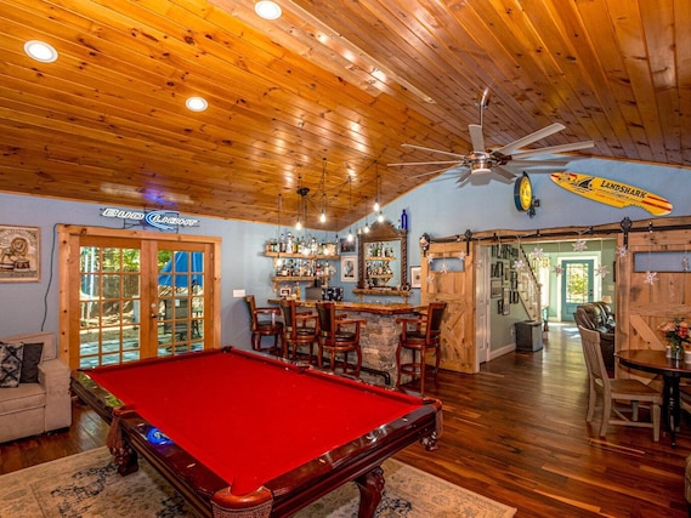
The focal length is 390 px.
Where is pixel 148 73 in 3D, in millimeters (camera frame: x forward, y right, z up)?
(3185, -1590, 1506)

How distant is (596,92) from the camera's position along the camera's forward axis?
2883 millimetres

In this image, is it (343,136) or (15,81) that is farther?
(343,136)

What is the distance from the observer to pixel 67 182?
182 inches

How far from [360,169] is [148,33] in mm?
3283

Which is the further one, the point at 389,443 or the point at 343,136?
the point at 343,136

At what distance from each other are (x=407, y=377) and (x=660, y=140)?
4.10m

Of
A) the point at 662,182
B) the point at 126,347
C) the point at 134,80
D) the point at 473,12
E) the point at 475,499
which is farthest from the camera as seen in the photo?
the point at 126,347

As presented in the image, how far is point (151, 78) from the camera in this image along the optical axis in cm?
324

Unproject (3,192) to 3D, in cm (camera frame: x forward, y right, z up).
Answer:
(456, -392, 76)

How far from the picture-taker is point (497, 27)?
2339mm

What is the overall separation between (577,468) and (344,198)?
492cm

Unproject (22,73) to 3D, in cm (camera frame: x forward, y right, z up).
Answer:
(300, -243, 140)

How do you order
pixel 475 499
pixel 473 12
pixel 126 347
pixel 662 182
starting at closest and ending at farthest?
1. pixel 473 12
2. pixel 475 499
3. pixel 662 182
4. pixel 126 347

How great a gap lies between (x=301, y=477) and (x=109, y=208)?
520 centimetres

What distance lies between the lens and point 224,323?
6526 millimetres

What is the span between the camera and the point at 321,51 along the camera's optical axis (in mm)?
3038

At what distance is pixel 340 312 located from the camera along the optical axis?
5877 millimetres

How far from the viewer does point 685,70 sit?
2289mm

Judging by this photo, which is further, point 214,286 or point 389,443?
point 214,286

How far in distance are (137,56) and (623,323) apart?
5854 mm

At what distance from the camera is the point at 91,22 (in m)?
2.68

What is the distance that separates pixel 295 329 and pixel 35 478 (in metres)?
2.98
